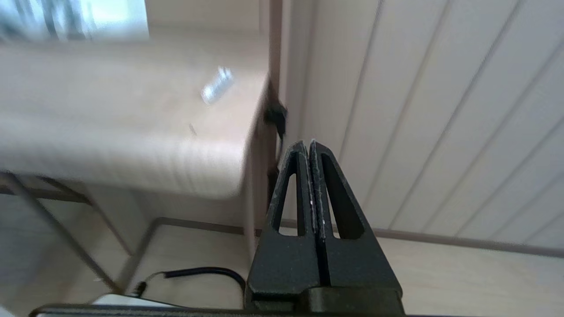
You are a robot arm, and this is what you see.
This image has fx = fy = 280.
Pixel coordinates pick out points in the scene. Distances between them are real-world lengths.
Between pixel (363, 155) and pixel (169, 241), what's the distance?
Estimated: 0.739 meters.
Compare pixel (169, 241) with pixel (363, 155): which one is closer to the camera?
Should be pixel (363, 155).
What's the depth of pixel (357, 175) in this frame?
Maybe 0.791 meters.
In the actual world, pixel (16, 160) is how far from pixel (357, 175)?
Just about 0.694 meters.
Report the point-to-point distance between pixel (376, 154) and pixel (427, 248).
About 0.480 meters, straight-line.
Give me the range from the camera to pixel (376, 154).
Close to 0.723 meters.
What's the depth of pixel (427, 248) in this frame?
It's 0.968 meters away.
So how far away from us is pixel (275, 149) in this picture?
I'd say 0.533 meters.
